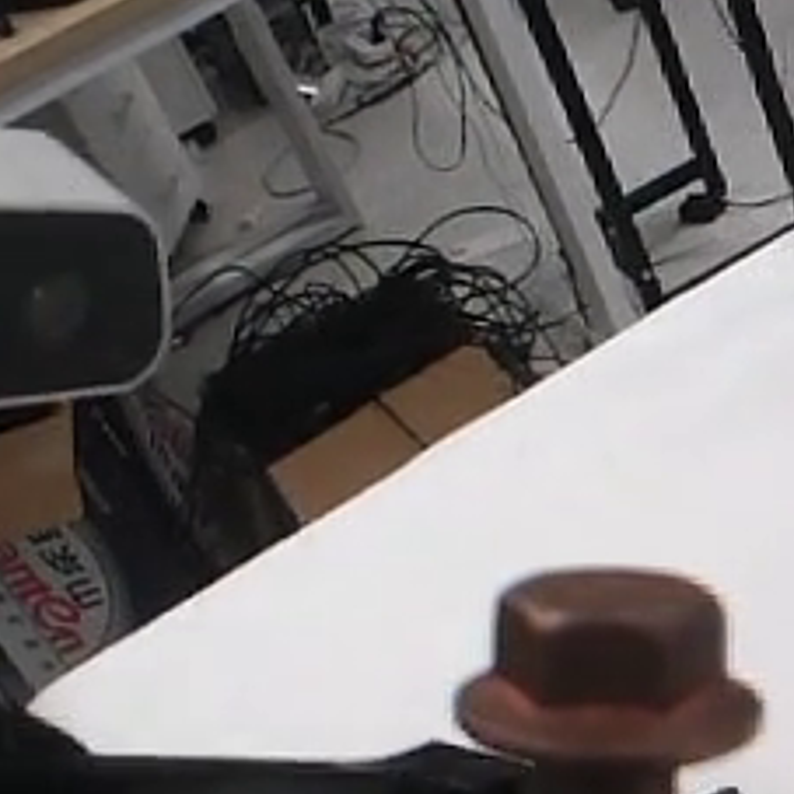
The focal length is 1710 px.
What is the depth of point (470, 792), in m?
0.216
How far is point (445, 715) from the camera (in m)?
0.584
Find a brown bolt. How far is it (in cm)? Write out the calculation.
Location: (610, 690)
Edge pixels: (533, 774), (742, 686)
Apparent size = √((742 - 533)² + (774 - 686)²) = 227 px
Actual size ≈ 1.5 cm
Distance = focal length × actual size / apparent size = 1710 × 1.5 / 227 = 11.3 cm
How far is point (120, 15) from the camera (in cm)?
161.3
